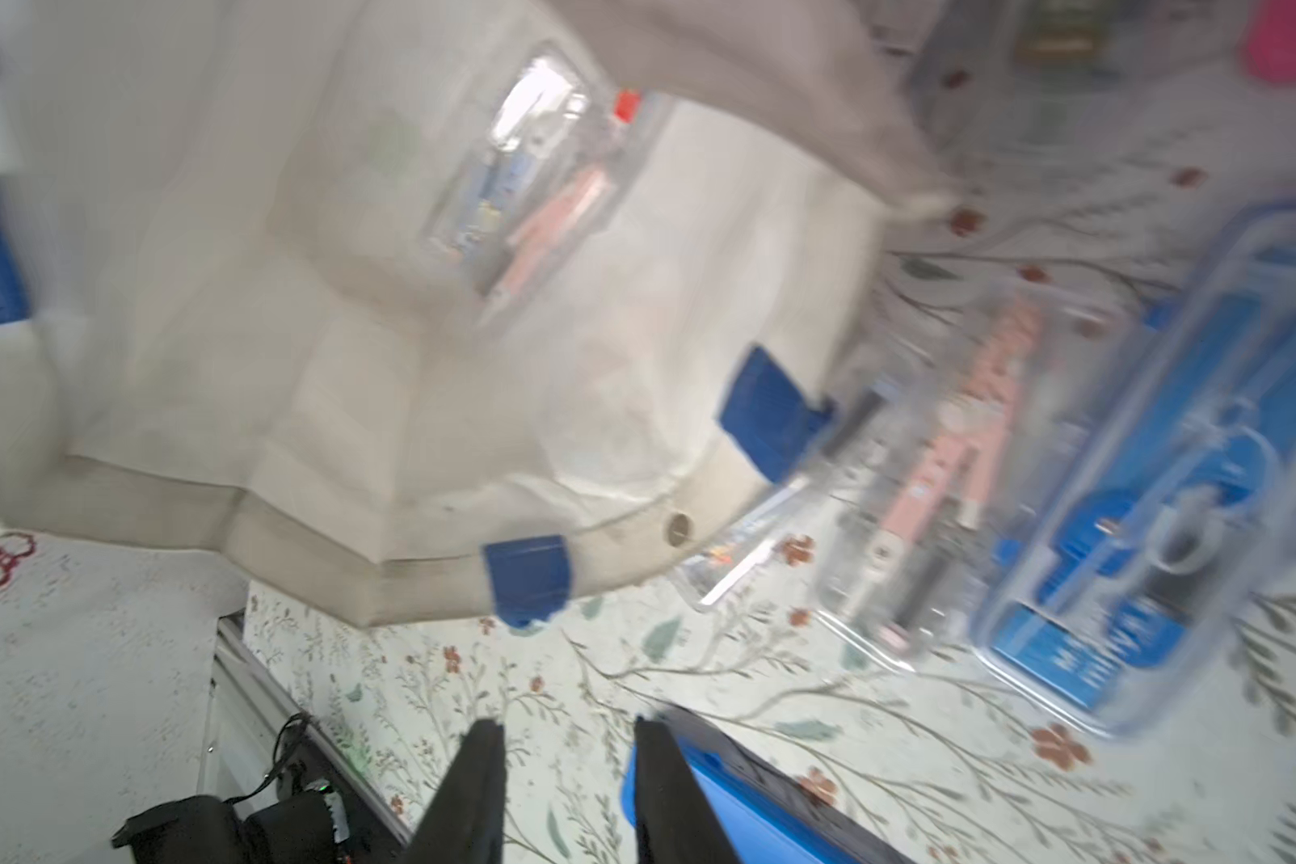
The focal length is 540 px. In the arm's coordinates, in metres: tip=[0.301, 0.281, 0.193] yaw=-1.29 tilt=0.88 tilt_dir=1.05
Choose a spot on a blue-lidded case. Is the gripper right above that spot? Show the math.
Blue-lidded case: pixel (1208, 464)
Where the gripper would land: (844, 618)
Gap right in the picture ≈ 0.107 m
Gap up in the picture ≈ 0.056 m
Picture right, in the arm's axes = (cos(yaw), sin(yaw)) = (cos(-1.29), sin(-1.29)) = (0.277, -0.961)
Picture up, in the arm's axes = (-sin(yaw), cos(yaw)) = (0.961, 0.277)
Move = gap right × picture right + gap up × picture up = 0.107 × (0.277, -0.961) + 0.056 × (0.961, 0.277) = (0.083, -0.087) m
New position = tip + move = (0.301, 0.281) + (0.083, -0.087) = (0.384, 0.194) m
Length of the move = √(0.083² + (-0.087)²) = 0.120 m
Lined up (within 0.02 m)? 0.120 ≥ 0.02, so no
